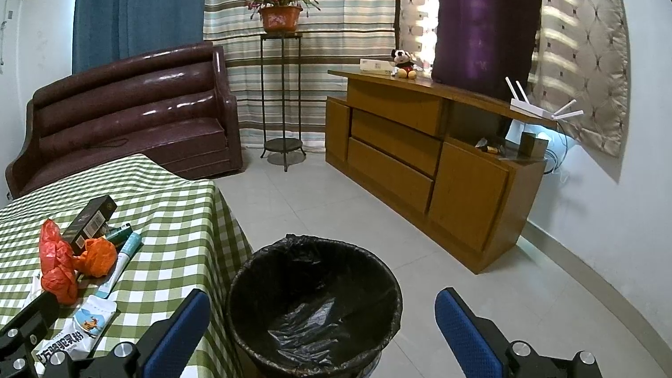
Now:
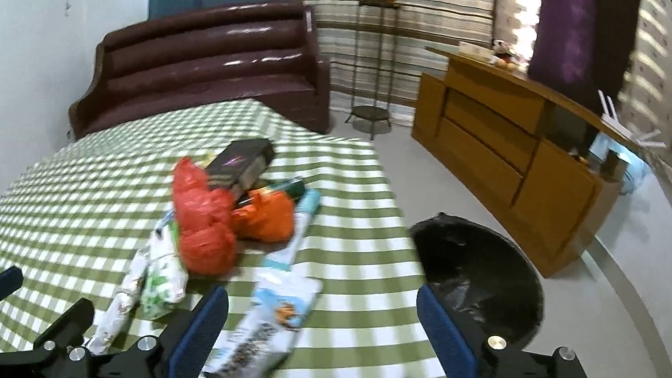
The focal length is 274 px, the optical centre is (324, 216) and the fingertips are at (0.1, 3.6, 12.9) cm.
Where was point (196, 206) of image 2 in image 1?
[47, 254]
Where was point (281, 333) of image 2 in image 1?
[84, 339]
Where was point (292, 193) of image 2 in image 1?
[122, 238]
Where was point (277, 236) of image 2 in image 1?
[100, 272]
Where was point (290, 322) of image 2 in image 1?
[90, 331]
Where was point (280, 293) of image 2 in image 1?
[92, 313]
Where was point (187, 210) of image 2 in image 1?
[43, 257]
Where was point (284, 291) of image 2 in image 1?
[95, 311]
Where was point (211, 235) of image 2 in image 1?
[55, 273]
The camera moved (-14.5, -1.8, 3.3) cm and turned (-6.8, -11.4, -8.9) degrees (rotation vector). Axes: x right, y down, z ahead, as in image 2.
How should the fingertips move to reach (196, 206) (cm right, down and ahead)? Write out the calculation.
Match in image 1: (47, 254)
Lens distortion: too large to triangulate
Estimated depth ~ 18.2 cm
Right of the camera ~ -9.1 cm
Down from the camera ~ -0.7 cm
Offset = (right, down, depth) - fingertips = (-9.1, -0.7, 18.2) - (0.1, 3.6, 12.9) = (-9.2, -4.3, 5.3) cm
Between the fingers? no
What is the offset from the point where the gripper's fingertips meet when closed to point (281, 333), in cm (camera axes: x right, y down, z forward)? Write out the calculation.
Match in image 1: (84, 339)
Lens distortion: too large to triangulate
Estimated depth ~ 15.2 cm
Right of the camera ~ -2.5 cm
Down from the camera ~ 7.0 cm
Offset = (right, down, depth) - fingertips = (-2.5, 7.0, 15.2) - (0.1, 3.6, 12.9) = (-2.6, 3.4, 2.3) cm
Between the fingers? no
